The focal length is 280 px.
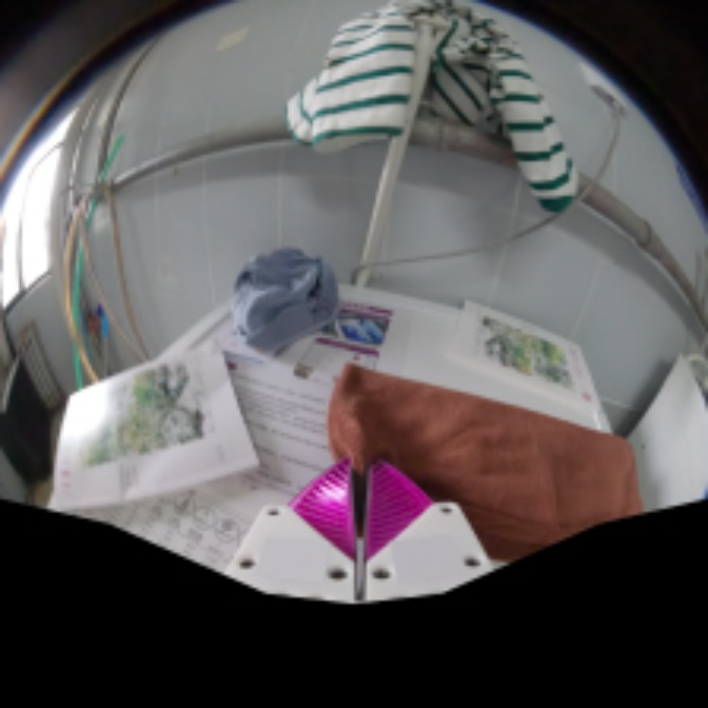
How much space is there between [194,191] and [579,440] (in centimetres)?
79.2

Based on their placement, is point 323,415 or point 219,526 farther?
point 323,415

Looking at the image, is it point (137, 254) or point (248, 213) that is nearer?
point (248, 213)

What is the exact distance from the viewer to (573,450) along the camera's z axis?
7.76 inches

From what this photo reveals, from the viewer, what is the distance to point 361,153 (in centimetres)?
35.8

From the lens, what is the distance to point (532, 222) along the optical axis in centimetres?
33.9

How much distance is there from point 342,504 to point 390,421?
12.7 cm

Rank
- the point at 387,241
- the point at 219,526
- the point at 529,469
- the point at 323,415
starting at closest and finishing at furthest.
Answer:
the point at 219,526
the point at 529,469
the point at 323,415
the point at 387,241

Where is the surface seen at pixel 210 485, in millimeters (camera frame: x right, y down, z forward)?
(-108, 99, 169)

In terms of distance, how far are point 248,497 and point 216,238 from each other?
546 mm

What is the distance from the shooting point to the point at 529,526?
13.7 centimetres

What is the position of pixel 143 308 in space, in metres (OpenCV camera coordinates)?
(-0.717, -0.153, 0.726)

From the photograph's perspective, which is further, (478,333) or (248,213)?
(248,213)

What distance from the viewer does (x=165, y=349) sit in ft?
2.627

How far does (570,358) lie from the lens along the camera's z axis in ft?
1.104

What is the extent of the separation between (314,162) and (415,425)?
43.3 cm

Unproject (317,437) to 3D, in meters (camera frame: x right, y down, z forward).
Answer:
(-0.031, 0.071, 0.224)

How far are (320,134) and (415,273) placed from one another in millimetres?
310

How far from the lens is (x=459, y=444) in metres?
0.206

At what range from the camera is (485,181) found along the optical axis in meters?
0.330

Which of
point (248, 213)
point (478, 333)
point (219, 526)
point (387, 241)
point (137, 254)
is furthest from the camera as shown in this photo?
point (137, 254)

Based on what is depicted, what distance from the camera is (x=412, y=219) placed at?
0.401 meters

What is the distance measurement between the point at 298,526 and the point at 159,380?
24.0cm
